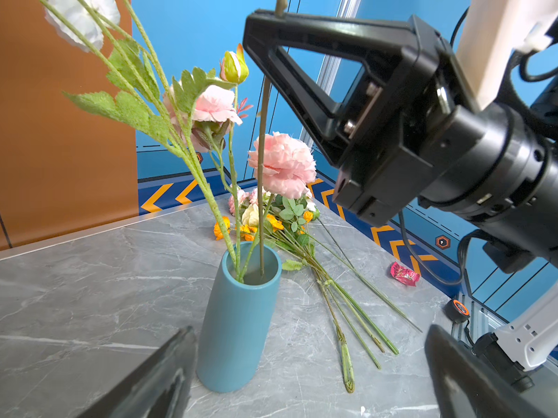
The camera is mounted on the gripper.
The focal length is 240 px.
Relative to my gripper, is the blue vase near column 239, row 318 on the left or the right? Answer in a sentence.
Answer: With the gripper as reference, the blue vase near column 239, row 318 sits to the left.
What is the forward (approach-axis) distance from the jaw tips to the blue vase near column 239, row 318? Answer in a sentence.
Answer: To be level with the blue vase near column 239, row 318, the gripper must still advance 12.7 cm.
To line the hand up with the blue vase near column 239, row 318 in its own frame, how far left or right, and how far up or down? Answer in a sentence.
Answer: Move the gripper 8.1 cm to the left and 14.3 cm down.
